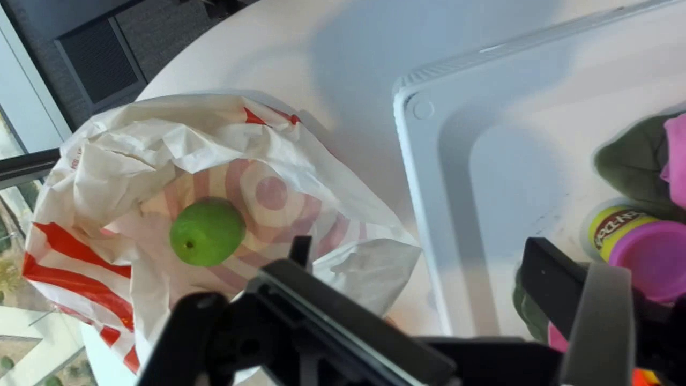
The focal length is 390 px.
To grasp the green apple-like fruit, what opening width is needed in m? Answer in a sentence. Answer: Measured across, the green apple-like fruit comes to 0.087 m.
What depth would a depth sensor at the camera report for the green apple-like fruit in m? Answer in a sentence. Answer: The depth of the green apple-like fruit is 0.467 m.
